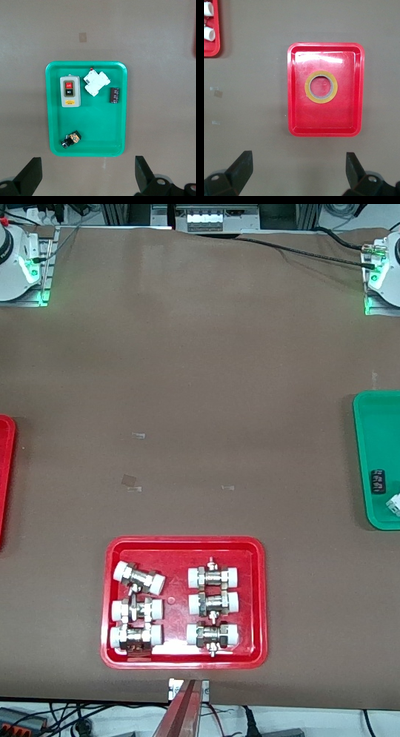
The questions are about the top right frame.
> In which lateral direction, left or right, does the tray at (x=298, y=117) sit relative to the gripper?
Left, no doubt.
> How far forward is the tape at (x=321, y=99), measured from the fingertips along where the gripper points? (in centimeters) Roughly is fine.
41 centimeters forward.
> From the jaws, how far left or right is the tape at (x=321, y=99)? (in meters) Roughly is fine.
Roughly 0.05 meters right.
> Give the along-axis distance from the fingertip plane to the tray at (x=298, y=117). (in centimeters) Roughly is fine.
43 centimeters from the fingertips.
